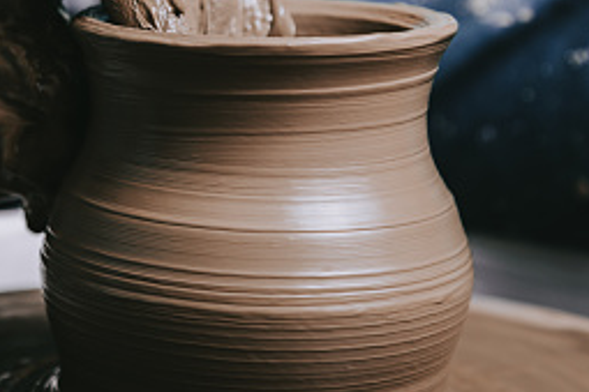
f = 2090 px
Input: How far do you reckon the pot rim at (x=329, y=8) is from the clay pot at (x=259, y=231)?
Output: 14.0 cm.
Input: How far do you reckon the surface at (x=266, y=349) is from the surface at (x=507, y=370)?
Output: 15.4 cm.
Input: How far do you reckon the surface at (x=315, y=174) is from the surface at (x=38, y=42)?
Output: 14.6 cm.
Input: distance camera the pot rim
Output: 85.4 cm.
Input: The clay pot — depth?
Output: 75.0 cm.
